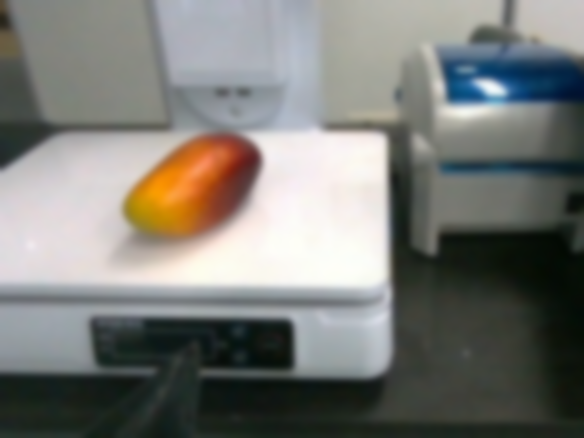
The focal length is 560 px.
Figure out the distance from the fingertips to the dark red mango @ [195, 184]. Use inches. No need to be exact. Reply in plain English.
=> Straight-line range from the fingertips to the dark red mango @ [195, 184]: 12 inches.
